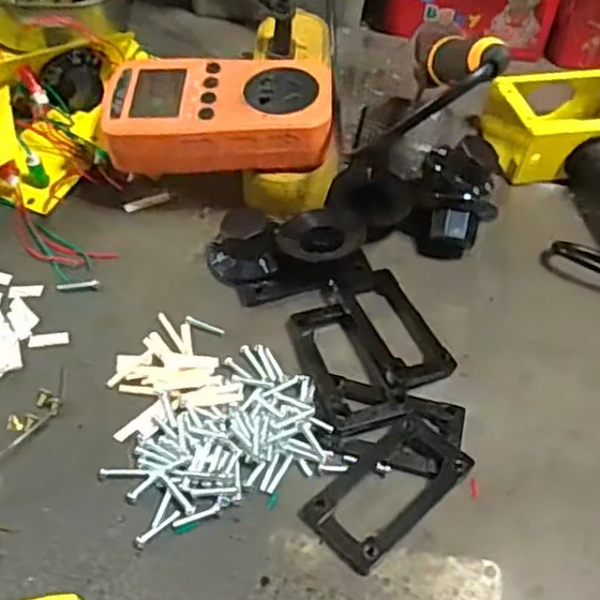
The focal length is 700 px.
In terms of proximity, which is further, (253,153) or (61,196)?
(61,196)

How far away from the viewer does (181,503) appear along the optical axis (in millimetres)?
316

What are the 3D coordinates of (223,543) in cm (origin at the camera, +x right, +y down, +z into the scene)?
(-3.4, 10.9, 30.8)

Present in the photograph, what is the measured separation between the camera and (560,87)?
1.662 feet

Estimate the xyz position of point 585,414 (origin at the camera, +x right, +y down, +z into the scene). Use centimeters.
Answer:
(14.7, 6.0, 36.4)

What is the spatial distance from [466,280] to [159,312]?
180 mm

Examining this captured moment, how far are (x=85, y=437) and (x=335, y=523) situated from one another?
0.423 ft

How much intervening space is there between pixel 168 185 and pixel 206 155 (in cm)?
6.2

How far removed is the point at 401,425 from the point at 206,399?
0.098 meters

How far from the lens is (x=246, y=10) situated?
0.579m

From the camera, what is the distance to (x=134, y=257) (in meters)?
0.420

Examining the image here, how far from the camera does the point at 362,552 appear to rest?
0.299 m

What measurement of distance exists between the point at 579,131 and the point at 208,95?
0.767 feet

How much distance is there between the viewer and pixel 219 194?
444mm

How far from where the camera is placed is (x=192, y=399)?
0.350 metres

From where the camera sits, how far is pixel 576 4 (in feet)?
1.783

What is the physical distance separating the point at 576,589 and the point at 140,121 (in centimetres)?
31.8

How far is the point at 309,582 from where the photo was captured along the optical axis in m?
0.296

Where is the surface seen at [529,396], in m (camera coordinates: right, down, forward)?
(0.121, 0.052, 0.370)
